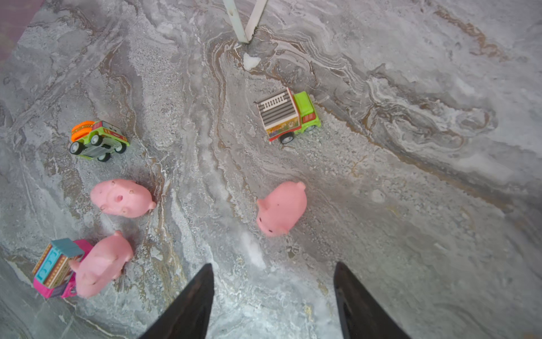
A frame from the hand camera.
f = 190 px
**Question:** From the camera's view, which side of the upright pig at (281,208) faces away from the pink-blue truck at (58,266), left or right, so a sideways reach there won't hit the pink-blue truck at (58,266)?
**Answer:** right

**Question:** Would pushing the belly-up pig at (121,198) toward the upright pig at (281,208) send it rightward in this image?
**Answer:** yes

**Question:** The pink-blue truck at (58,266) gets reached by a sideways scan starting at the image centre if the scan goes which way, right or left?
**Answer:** left

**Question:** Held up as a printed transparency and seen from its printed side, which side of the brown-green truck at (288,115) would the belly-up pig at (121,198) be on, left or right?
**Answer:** left

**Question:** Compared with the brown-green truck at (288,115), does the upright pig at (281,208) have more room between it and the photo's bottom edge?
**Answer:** no

